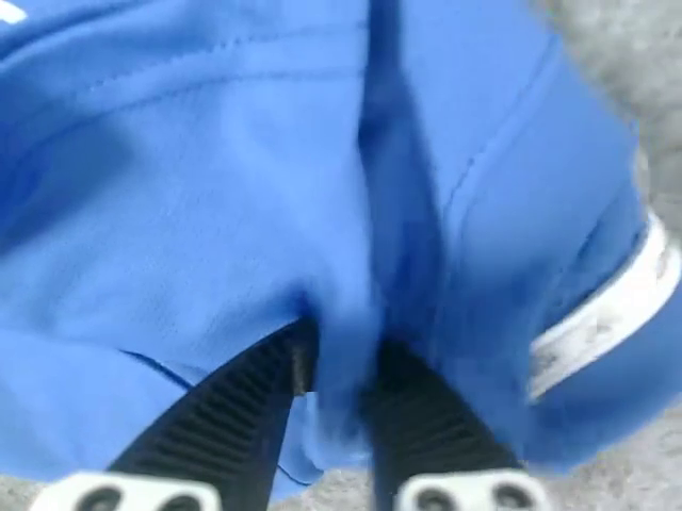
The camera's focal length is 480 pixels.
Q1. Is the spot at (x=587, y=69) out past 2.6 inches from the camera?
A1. yes

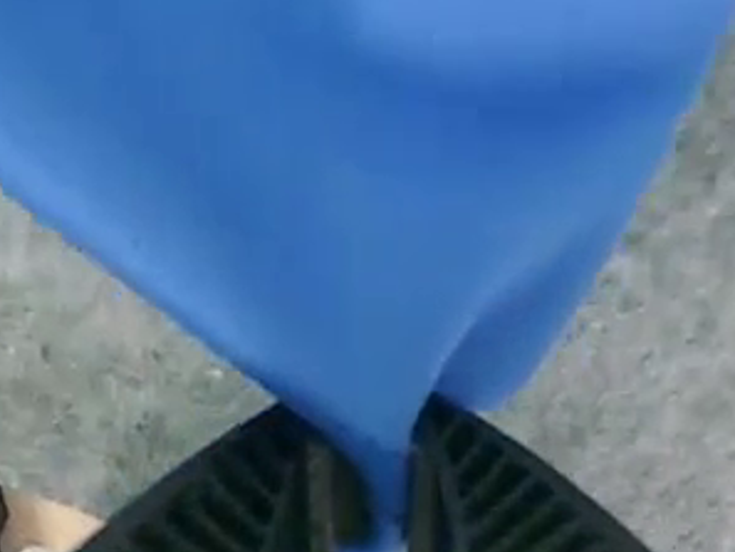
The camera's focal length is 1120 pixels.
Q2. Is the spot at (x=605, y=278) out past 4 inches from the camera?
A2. yes

